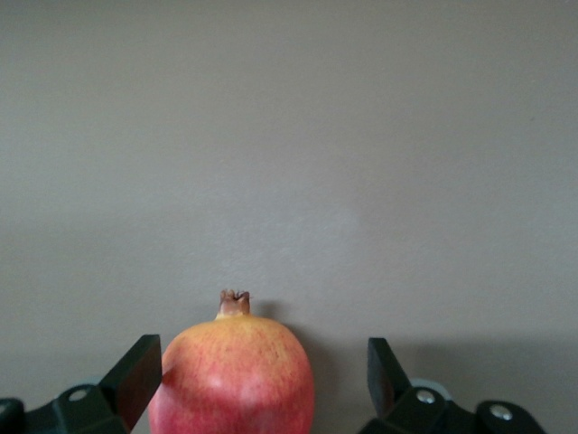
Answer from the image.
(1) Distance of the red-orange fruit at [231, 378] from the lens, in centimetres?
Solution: ~14.3 centimetres.
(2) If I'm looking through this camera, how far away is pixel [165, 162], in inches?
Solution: ~9.9 inches.
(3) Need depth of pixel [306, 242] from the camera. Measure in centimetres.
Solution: ~22.1 centimetres.
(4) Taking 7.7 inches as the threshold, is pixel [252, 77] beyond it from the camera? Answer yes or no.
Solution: Yes.
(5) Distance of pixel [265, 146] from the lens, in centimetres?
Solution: ~24.1 centimetres.
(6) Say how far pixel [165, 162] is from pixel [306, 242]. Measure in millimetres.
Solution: ~119 millimetres.
